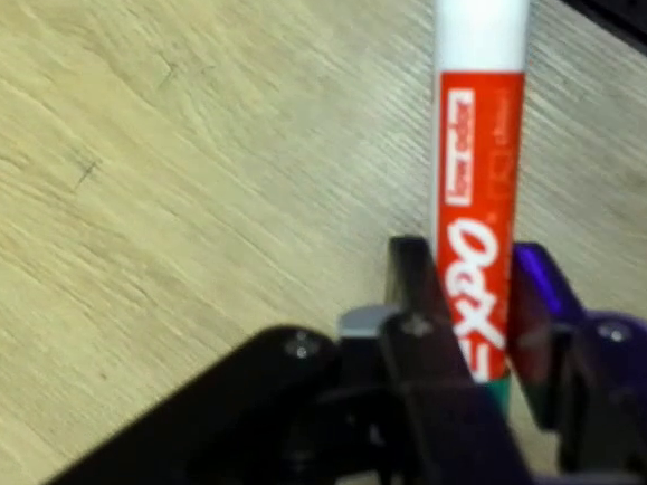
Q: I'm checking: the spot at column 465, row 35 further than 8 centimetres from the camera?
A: yes
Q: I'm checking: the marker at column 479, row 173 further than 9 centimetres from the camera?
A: yes
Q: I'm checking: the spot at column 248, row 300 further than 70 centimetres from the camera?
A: no
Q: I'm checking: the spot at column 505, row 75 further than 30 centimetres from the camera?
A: no
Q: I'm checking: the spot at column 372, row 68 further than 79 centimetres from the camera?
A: no
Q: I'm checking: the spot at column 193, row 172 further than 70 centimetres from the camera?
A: no
